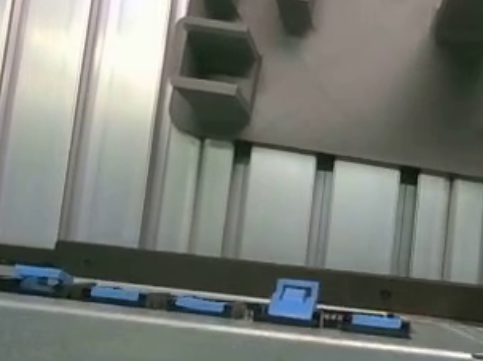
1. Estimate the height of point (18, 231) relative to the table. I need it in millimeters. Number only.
0
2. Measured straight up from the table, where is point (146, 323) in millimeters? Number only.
168
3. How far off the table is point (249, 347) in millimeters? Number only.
168
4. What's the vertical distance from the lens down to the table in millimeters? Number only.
290
